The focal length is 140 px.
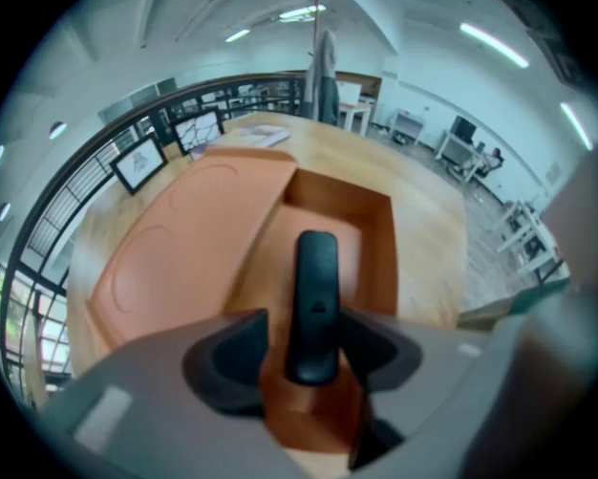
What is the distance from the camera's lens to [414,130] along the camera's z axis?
2619 mm

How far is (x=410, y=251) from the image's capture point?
0.170 m

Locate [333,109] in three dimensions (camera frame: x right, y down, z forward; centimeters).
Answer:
(26.3, -100.2, 86.7)

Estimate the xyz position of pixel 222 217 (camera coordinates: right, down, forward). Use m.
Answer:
(-0.065, -0.018, 0.112)

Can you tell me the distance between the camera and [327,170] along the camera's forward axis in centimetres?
26.8

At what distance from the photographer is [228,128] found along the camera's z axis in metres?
0.464

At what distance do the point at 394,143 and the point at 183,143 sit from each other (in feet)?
12.067

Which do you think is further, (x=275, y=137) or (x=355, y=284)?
(x=275, y=137)

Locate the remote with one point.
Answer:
(314,300)

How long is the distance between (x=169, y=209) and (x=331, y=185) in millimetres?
175

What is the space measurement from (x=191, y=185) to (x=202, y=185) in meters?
0.015

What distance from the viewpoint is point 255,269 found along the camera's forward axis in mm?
146

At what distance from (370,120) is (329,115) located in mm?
3663

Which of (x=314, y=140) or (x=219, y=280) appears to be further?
(x=314, y=140)

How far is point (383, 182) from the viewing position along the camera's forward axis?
25.7 centimetres

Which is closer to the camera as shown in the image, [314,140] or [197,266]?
[197,266]

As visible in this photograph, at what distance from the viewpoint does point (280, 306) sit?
5.03 inches

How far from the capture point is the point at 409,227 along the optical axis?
19.5cm
